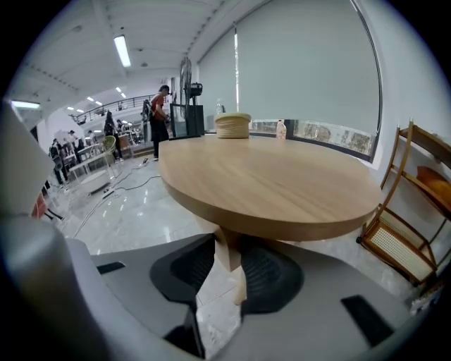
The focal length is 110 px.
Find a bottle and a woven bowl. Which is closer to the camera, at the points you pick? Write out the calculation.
Bottle: at (280, 130), depth ≈ 106.7 cm
Woven bowl: at (232, 125), depth ≈ 39.5 cm
Depths: 39.5 < 106.7
Closer to the camera: woven bowl
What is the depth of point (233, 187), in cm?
7.8
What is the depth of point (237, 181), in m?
0.086
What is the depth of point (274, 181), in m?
0.084
